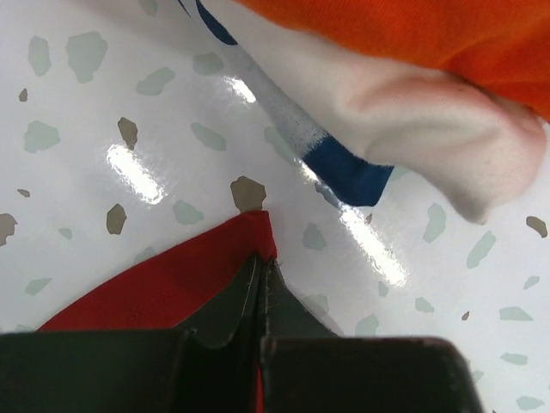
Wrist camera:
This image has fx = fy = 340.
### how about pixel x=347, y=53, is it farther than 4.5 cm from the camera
Yes.

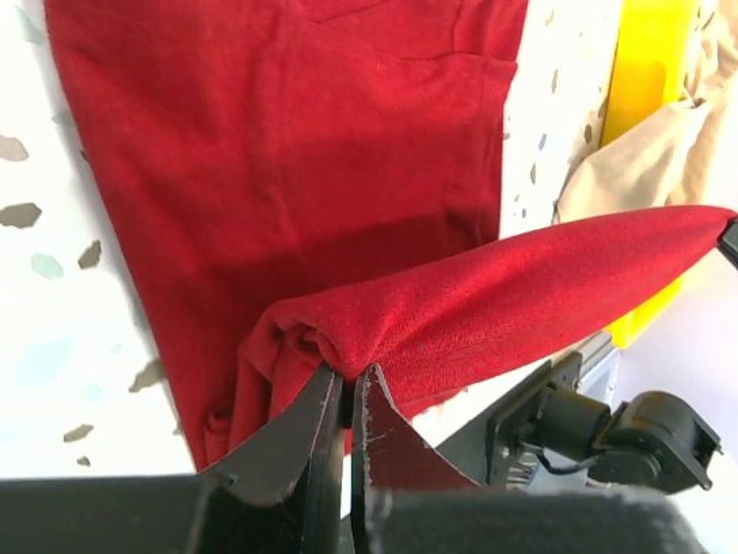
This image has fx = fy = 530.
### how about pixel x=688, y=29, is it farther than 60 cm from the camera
No.

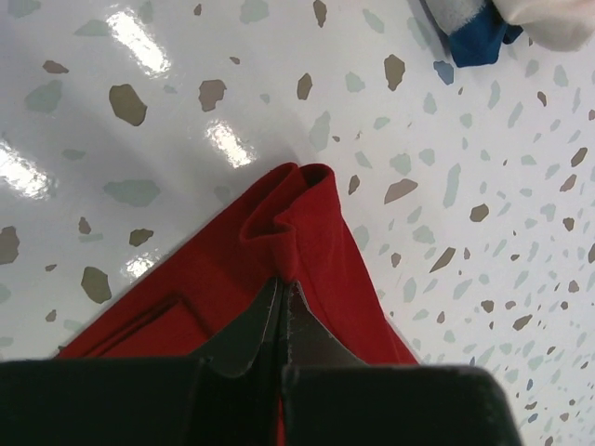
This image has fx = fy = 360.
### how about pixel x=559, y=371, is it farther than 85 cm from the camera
No.

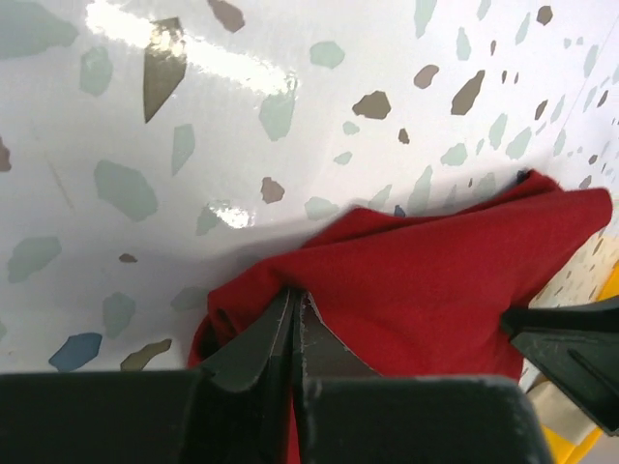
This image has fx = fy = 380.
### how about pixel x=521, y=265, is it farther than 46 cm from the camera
No.

